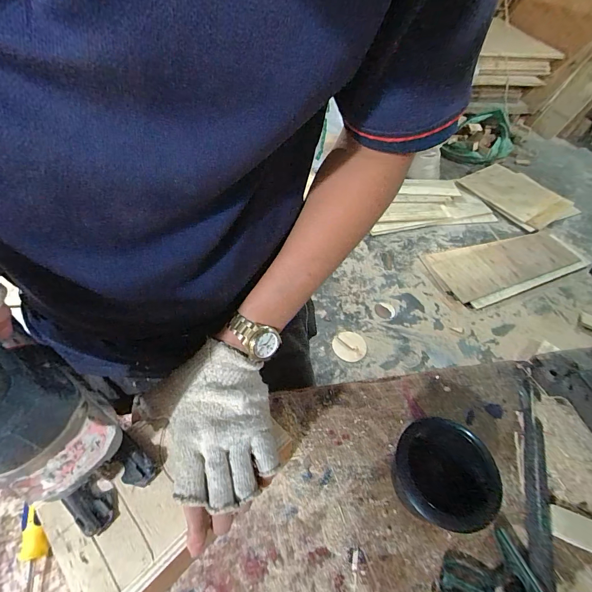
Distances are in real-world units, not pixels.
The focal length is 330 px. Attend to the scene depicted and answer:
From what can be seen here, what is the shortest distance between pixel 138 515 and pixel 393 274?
1.42 meters

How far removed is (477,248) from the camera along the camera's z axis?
170.4 centimetres

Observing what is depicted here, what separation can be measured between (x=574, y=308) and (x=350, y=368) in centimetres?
87.8

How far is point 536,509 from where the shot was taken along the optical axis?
356 mm

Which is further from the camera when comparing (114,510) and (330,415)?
(330,415)

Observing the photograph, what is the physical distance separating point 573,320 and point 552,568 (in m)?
1.20

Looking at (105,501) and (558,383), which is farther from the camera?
(558,383)

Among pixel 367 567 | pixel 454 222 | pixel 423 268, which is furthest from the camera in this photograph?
pixel 454 222

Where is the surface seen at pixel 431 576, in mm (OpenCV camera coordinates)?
(132, 273, 323)

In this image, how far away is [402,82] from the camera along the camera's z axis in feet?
0.75

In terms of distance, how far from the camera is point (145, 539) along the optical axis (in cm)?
26.9

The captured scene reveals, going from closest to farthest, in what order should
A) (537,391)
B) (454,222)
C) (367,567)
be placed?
1. (367,567)
2. (537,391)
3. (454,222)

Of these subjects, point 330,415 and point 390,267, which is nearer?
point 330,415

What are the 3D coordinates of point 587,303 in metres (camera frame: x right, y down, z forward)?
(1.148, 0.031, 1.307)

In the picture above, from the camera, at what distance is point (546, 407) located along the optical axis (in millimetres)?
430

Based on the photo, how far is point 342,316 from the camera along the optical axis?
4.592 feet

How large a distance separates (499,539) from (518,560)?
0.02m

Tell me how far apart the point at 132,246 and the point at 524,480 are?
1.531 feet

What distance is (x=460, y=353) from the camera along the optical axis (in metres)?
1.24

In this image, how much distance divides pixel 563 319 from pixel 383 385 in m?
1.23

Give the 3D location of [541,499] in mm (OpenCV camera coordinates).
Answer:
(268, 222, 361)

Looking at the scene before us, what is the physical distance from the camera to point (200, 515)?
0.27 metres

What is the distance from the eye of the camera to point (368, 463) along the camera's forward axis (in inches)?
15.32
